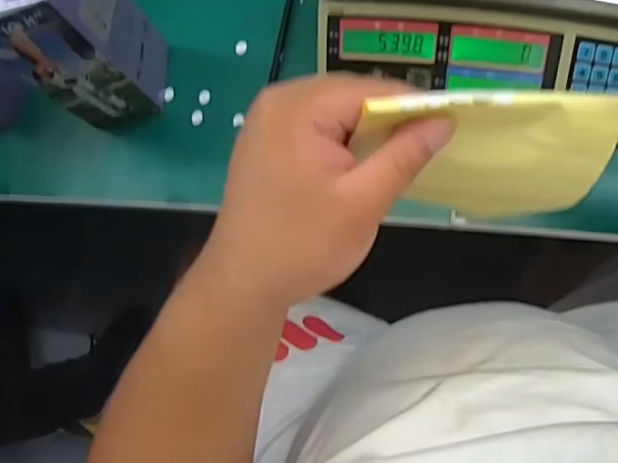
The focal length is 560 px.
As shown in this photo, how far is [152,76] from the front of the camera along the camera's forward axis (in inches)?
17.44

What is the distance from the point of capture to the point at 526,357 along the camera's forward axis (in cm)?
34.8

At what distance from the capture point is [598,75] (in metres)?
0.359

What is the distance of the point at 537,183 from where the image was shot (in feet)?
0.908

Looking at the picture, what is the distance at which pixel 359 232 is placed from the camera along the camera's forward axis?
23.5 cm
